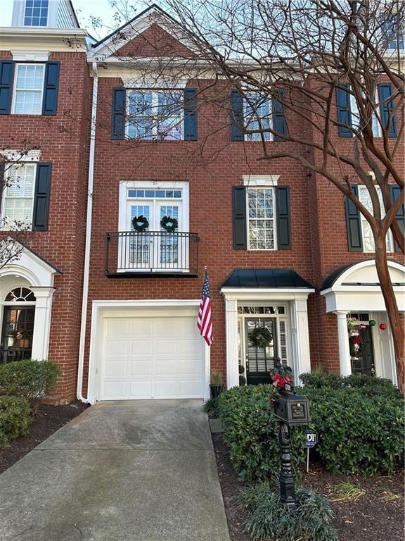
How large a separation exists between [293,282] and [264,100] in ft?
14.2

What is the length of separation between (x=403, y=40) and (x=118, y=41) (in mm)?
5647

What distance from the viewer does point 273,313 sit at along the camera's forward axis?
356 inches

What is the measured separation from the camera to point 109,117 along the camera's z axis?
9.28m

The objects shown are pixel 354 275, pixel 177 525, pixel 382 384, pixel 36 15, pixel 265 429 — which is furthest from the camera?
pixel 36 15

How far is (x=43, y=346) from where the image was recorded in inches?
302

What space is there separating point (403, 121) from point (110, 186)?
6744 mm

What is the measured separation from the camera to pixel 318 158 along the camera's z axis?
8781 mm

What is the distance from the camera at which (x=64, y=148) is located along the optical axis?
28.1 ft

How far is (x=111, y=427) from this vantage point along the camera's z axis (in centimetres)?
644

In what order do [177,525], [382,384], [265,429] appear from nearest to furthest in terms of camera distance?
[177,525] < [265,429] < [382,384]

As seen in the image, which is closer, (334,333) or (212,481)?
(212,481)

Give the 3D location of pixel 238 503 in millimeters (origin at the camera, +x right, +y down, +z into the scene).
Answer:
(388, 2491, 3650)

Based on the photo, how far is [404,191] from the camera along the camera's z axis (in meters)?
4.89

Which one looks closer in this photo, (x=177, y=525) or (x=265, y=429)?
(x=177, y=525)

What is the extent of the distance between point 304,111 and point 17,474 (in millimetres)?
9877

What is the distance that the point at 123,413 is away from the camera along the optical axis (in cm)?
746

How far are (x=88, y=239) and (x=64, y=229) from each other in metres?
0.70

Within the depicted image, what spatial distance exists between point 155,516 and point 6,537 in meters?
1.38

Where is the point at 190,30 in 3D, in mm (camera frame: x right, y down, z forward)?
(-209, -4070, 5789)

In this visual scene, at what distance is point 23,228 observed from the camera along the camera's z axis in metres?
8.10

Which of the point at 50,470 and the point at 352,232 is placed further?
the point at 352,232

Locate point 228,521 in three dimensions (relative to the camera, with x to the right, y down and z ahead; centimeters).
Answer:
(26, 248, 337)
